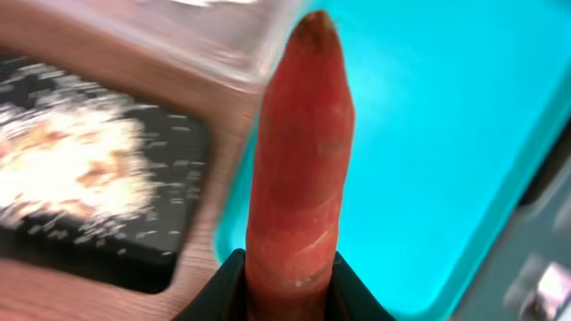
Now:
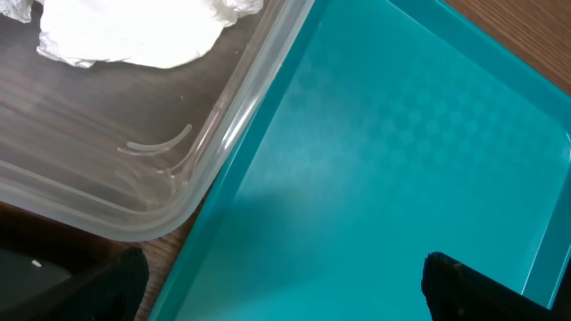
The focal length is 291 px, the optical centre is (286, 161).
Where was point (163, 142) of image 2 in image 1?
[246, 53]
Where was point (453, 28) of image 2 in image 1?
out of view
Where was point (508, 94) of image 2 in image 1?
out of view
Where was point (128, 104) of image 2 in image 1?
[223, 30]
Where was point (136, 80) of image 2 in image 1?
[226, 13]
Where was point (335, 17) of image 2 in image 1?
out of view
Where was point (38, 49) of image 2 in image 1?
out of view
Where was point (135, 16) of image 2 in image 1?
out of view
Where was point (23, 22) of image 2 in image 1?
out of view
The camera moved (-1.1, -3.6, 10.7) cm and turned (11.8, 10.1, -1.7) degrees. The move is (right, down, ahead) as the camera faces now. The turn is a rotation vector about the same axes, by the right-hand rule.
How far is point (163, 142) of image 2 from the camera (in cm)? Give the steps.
In image 1: (246, 53)
Lens distortion: small
With the camera's turn undone = (246, 53) rotated by (-11.8, -10.1, 1.7) degrees = (198, 113)
Shift in x = 198 - 163 = 35 px
Pixels from centre = 198 - 286 = -88 px
Depth = (focal length × move right - pixels from centre × move ahead) / shift = (291 × (-1.1) - (-88) × 10.7) / 35 = (-320.1 - (-941.6)) / 35 = 621.5 / 35 = 17.8 cm
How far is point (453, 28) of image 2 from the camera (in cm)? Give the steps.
In image 1: out of view, so can't triangulate
Estimated depth ≈ 22.5 cm
